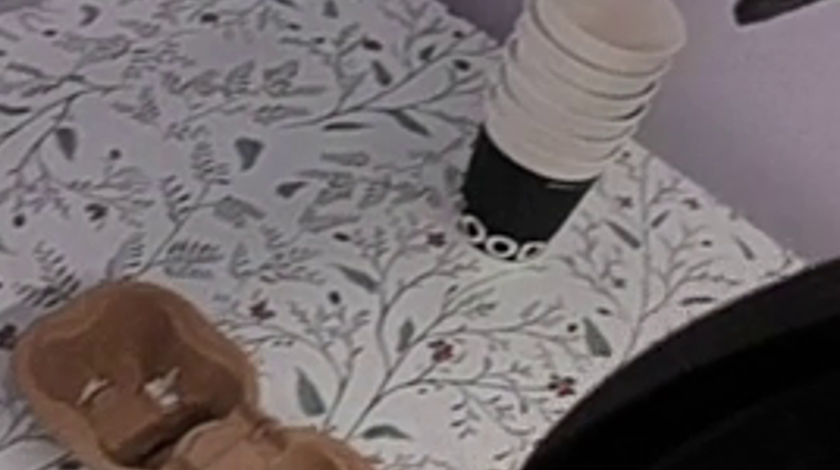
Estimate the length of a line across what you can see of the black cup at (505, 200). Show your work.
Actual size ~ 6.3 cm
Edge pixels: (465, 182), (559, 225)
Apparent size = sqrt((559 - 465)**2 + (225 - 182)**2) = 103 px
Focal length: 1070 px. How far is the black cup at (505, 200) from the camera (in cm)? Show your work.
Depth = focal length * actual size / apparent size = 1070 * 6.3 / 103 = 65.4 cm
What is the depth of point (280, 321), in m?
0.576
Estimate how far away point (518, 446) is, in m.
0.567
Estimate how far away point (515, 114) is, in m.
0.604
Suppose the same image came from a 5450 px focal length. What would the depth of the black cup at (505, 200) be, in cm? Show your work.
Depth = focal length * actual size / apparent size = 5450 * 6.3 / 103 = 333.3 cm
